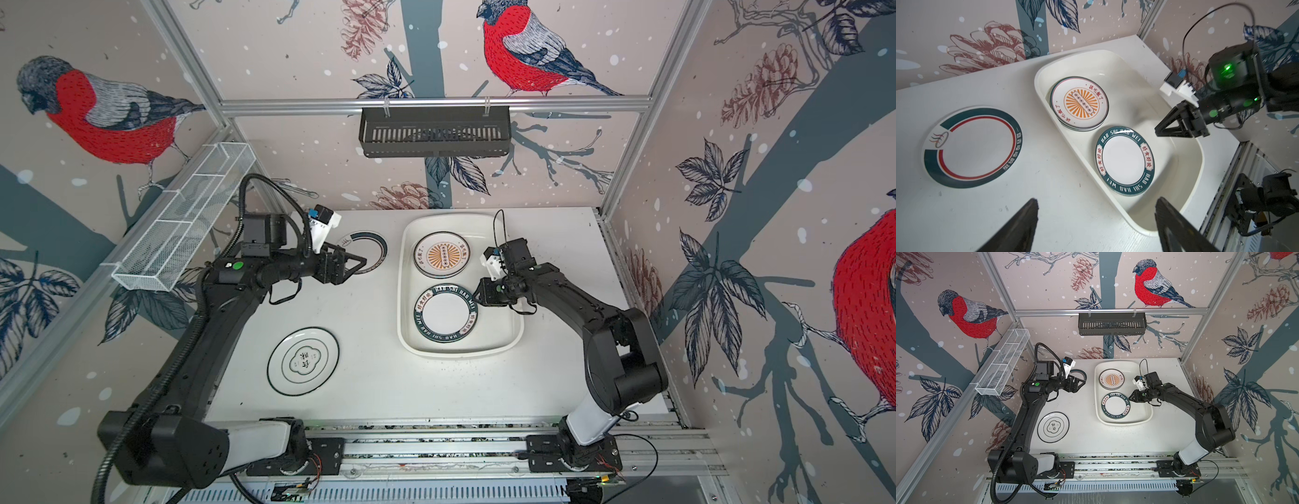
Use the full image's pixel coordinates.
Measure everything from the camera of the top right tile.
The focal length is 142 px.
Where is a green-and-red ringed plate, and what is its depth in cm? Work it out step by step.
Pixel: (971, 147)
Edges: (970, 108), (975, 187)
Apparent span = √((975 − 970)² + (187 − 108)²) = 79 px
True span ≈ 17.8 cm
Depth = focal length × true span ÷ apparent span = 142 × 17.8 ÷ 79 = 32.0 cm
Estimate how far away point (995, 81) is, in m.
0.41
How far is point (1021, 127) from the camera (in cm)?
37.7
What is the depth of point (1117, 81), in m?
0.53
